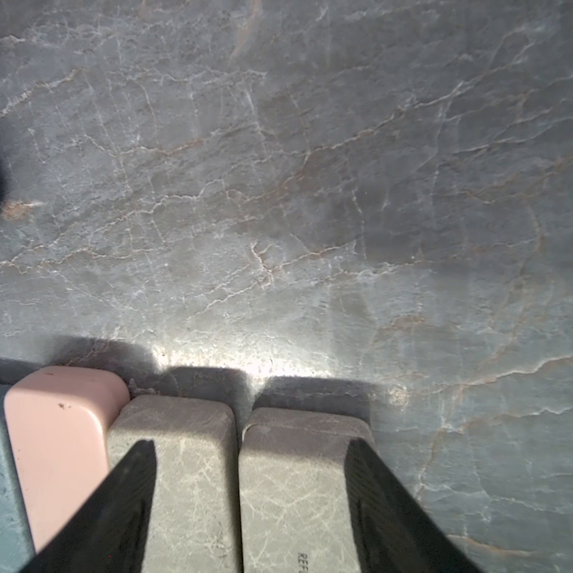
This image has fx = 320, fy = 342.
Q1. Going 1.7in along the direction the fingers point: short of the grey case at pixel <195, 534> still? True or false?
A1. false

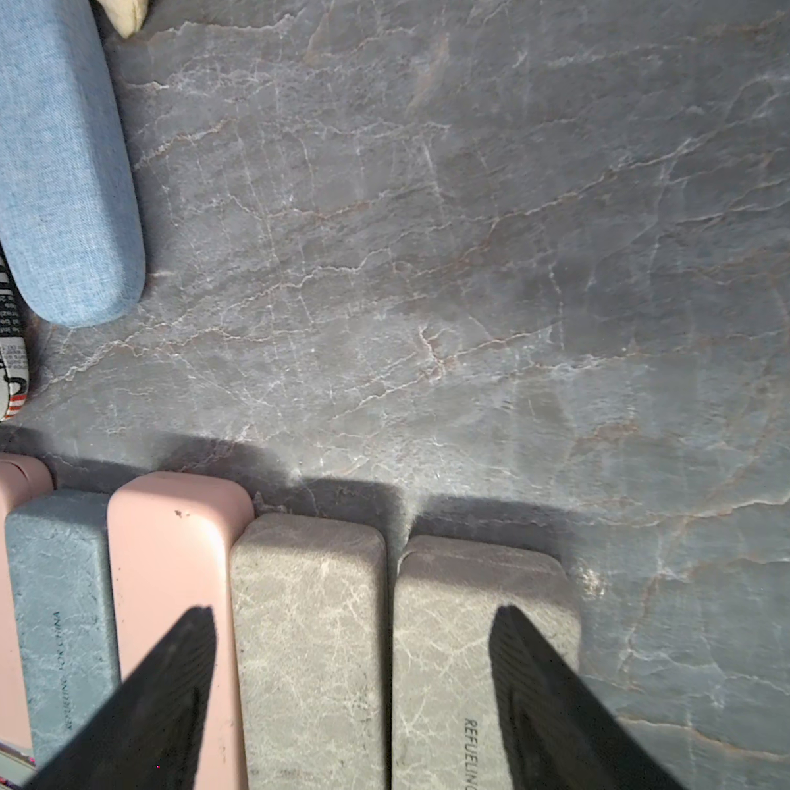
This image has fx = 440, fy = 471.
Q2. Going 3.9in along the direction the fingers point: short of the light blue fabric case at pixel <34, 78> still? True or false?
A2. true

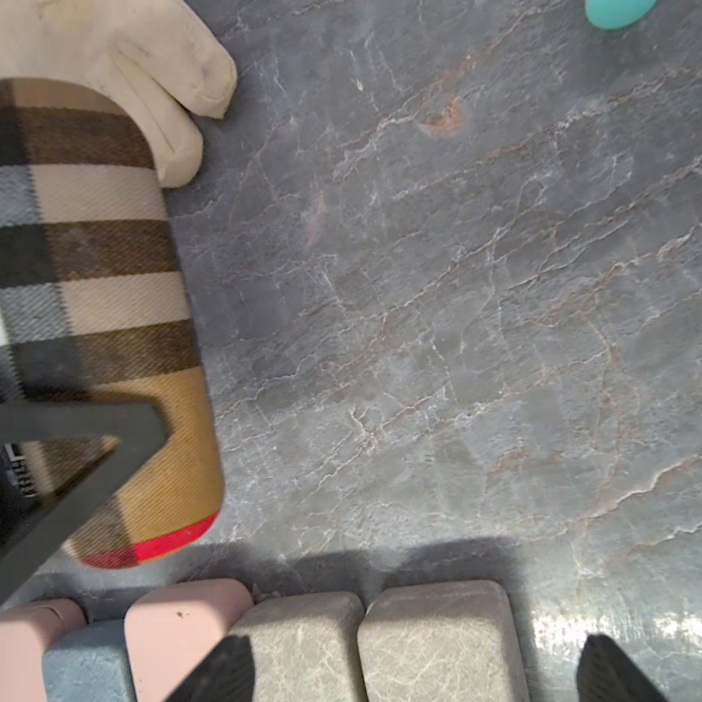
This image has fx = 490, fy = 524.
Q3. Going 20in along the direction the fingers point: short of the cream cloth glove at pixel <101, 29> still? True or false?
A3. false

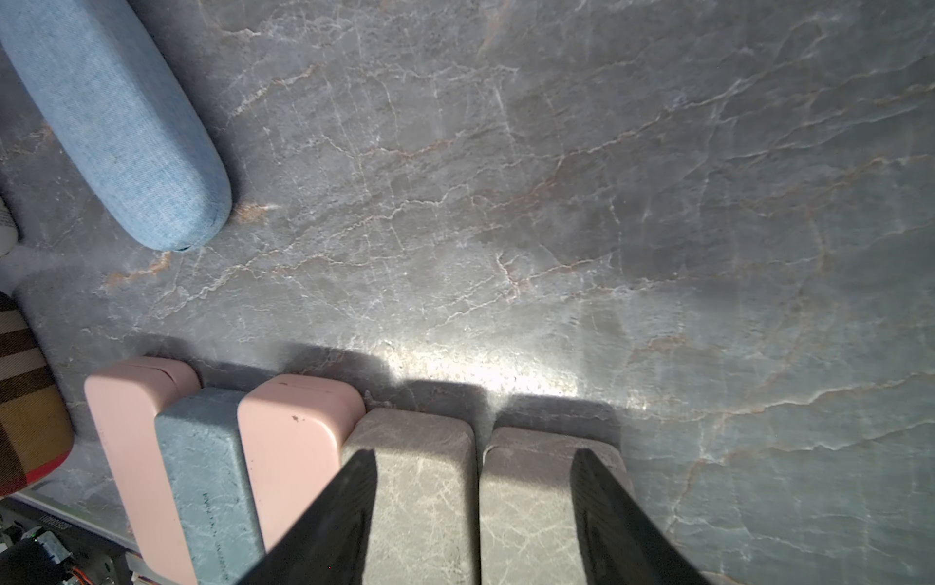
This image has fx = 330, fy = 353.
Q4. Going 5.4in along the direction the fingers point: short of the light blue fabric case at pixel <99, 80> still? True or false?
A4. false

